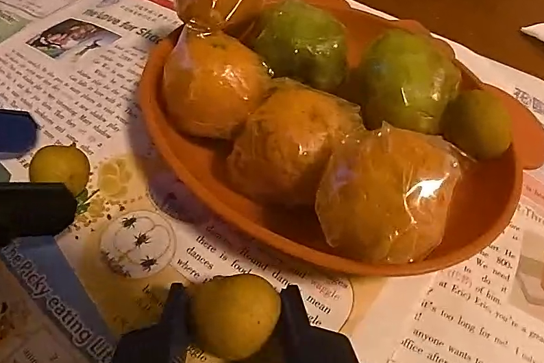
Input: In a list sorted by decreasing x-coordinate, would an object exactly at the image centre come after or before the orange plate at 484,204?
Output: after
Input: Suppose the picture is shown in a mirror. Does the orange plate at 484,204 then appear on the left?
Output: yes
